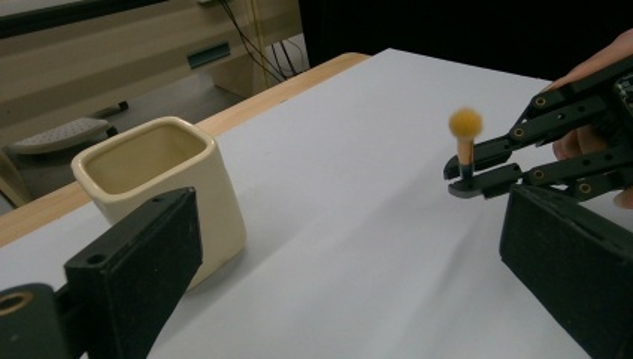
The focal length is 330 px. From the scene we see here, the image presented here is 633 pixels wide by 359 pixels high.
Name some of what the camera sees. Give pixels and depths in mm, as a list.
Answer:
- cup (160, 180): 196 mm

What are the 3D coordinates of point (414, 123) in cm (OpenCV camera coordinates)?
(12.7, -7.3, 42.3)

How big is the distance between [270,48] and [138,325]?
6.188ft

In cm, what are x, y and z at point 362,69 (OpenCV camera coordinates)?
(8.0, -19.5, 57.5)

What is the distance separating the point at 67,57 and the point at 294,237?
1.27m

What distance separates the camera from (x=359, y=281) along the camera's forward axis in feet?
0.83

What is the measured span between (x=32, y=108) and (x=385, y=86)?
1.24 metres

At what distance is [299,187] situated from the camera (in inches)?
13.56

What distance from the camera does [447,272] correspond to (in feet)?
0.82

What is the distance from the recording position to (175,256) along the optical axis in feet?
0.26

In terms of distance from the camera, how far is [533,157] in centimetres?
34.5

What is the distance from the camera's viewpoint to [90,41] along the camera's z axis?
1135 mm

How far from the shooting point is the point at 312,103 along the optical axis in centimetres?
49.1

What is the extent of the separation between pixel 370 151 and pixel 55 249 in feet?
1.11

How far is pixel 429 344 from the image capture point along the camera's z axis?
21.2cm

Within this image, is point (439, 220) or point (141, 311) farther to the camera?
point (439, 220)

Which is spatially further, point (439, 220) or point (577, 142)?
point (439, 220)

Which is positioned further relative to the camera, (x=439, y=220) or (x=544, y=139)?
(x=439, y=220)
